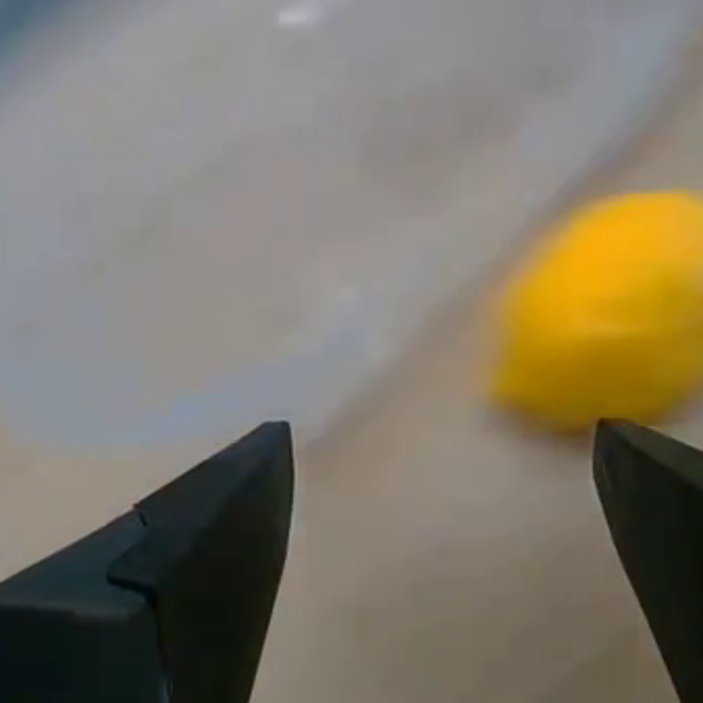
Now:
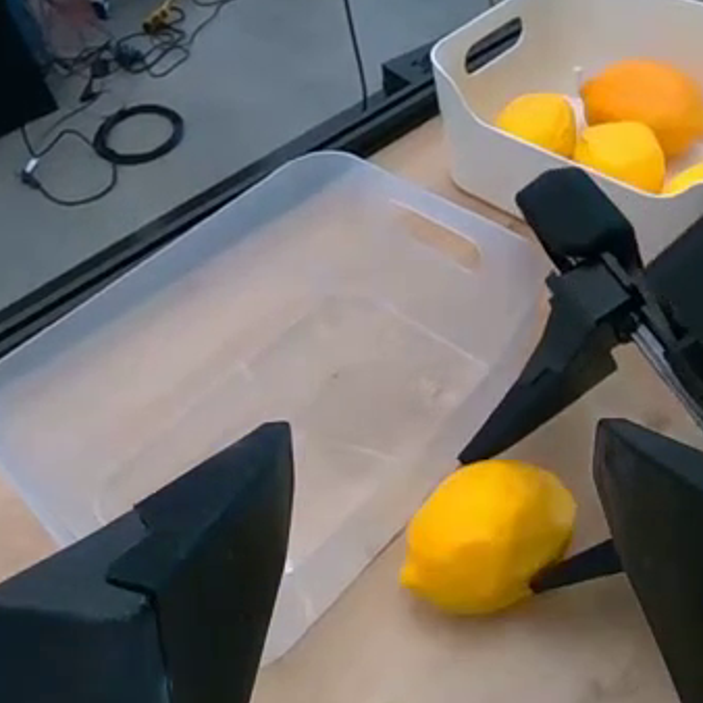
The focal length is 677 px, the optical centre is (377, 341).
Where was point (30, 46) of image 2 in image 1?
out of view
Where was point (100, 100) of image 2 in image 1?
out of view
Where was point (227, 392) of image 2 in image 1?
[233, 86]
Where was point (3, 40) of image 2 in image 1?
out of view
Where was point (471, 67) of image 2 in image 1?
out of view
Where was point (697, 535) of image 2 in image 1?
on the gripper
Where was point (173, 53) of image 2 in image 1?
out of view
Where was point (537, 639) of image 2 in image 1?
hidden
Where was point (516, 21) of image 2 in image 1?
out of view
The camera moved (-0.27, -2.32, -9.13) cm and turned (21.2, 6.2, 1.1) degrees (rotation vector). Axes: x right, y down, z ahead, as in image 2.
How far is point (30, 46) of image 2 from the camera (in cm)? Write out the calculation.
Match in image 1: out of view, so can't triangulate
Depth by eye ≈ 205.9 cm
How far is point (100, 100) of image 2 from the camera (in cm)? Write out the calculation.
Match in image 1: out of view, so can't triangulate
Depth by eye ≈ 219.4 cm
